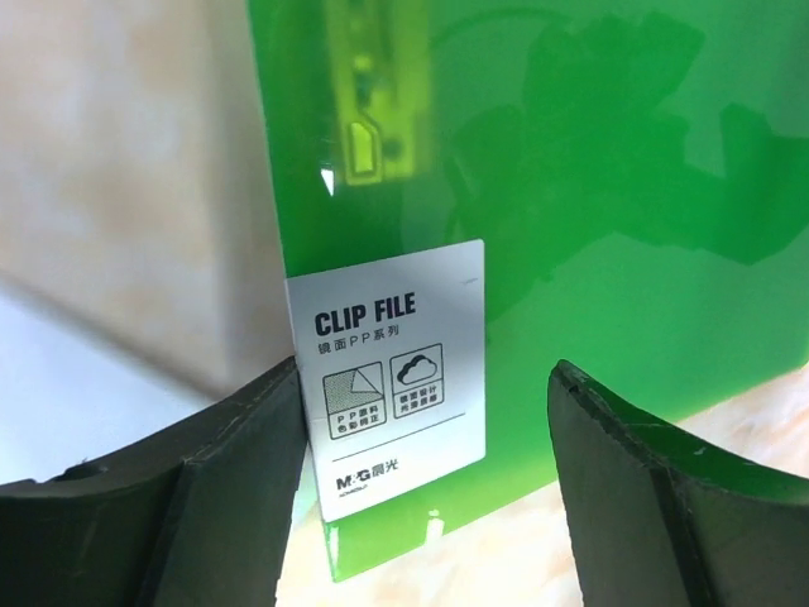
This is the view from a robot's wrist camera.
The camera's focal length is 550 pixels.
Question: What forward distance along the gripper's pointing direction separates the fingertips from the green cover @ (642, 132)?
Answer: roughly 71 mm

Question: Please say whether the green cover @ (642, 132) lies to the right of the robot's hand. Write 1 for yes and 0 for no.
Answer: 1

